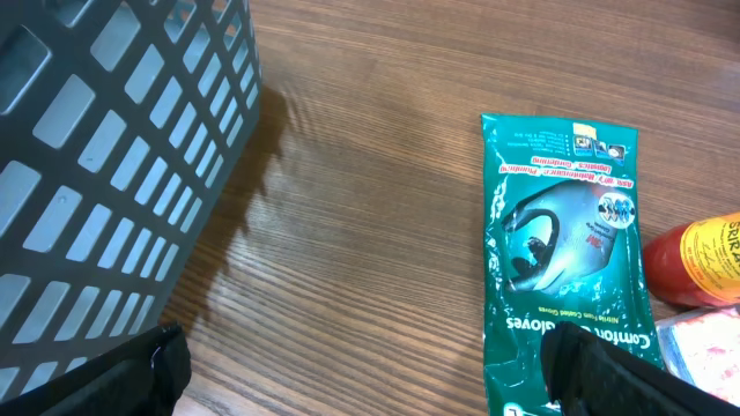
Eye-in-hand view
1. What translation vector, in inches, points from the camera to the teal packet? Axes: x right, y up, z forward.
[6.0, -0.9, 11.8]
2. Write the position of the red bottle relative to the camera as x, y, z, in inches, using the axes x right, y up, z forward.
[8.9, -1.3, 10.3]
